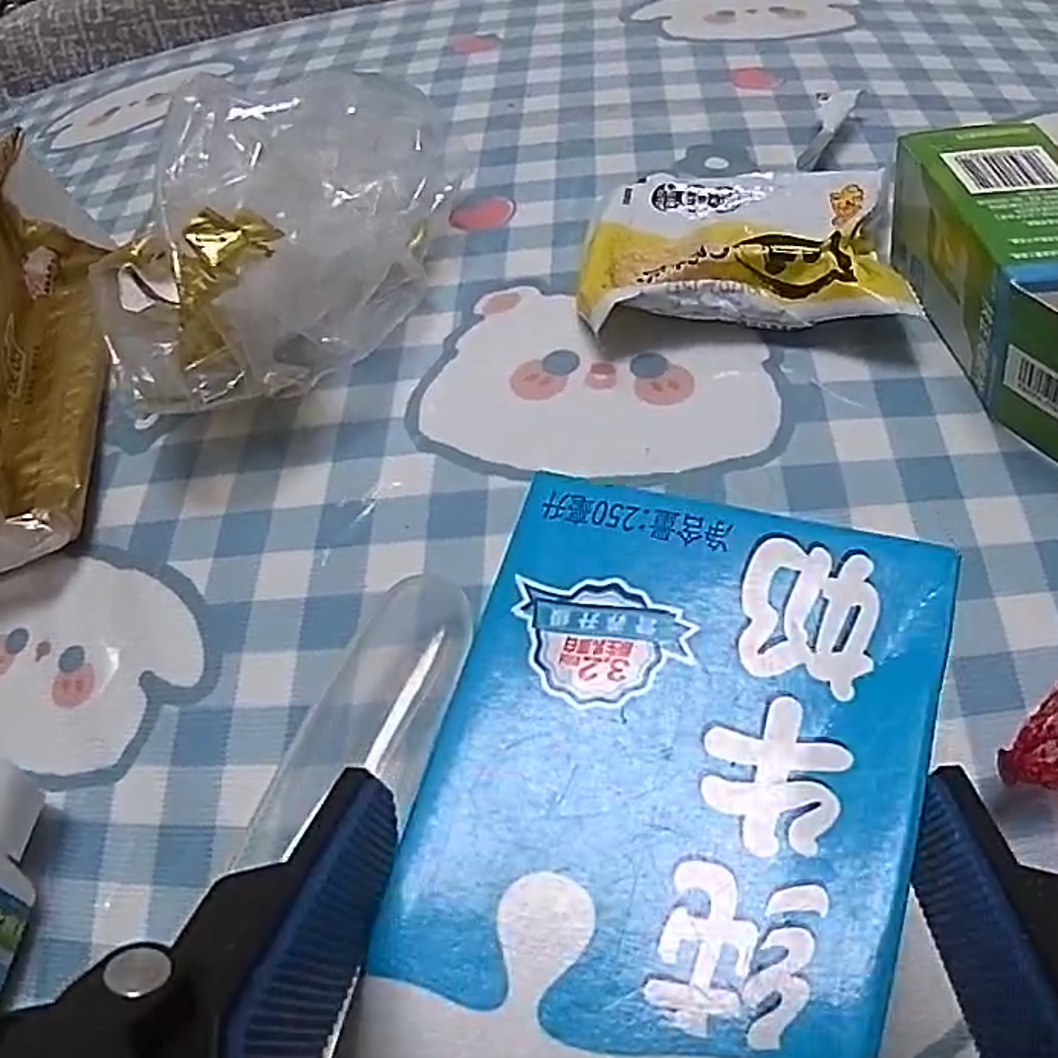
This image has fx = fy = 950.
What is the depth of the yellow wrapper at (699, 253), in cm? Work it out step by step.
True size ≈ 8.9 cm
Opposite edges: (581, 257), (878, 247)
Size in pixels = sqrt((878 - 581)^2 + (257 - 247)^2) = 297 px
Distance from the camera = focal length * true size / size in pixels = 950 * 8.9 / 297 = 28.5 cm
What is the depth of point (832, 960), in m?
0.102
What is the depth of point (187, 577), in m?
0.225
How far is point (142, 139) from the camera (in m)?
0.388
